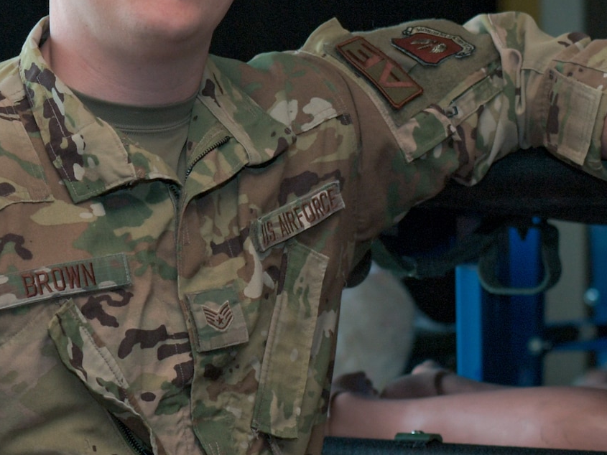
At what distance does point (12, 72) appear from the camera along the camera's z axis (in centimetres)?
151

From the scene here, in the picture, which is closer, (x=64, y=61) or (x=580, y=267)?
(x=64, y=61)

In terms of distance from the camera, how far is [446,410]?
178 cm

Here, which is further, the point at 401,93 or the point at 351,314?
the point at 351,314

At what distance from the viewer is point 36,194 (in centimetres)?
140

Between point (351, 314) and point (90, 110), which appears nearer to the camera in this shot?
point (90, 110)

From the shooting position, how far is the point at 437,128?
5.24ft

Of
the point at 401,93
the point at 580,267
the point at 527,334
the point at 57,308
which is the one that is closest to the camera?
the point at 57,308

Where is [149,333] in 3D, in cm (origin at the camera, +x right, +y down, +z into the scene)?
(-16, 11, 143)

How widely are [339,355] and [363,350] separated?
59 millimetres

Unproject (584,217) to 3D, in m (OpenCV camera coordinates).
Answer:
(0.36, -0.01, 1.78)

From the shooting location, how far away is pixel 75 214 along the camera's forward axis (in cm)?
142

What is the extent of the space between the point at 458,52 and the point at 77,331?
0.59m

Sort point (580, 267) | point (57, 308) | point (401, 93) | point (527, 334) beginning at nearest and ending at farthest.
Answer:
1. point (57, 308)
2. point (401, 93)
3. point (527, 334)
4. point (580, 267)

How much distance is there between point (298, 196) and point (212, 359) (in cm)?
21

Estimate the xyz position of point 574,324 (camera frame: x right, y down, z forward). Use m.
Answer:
(0.73, 0.26, 3.82)

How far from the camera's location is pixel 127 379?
1405 millimetres

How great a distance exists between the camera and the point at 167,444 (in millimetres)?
1433

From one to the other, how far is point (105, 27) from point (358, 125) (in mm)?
342

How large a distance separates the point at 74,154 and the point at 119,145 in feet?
0.15

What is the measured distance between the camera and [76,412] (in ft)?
4.61

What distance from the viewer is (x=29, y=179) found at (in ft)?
4.60

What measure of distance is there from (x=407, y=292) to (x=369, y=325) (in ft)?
1.49
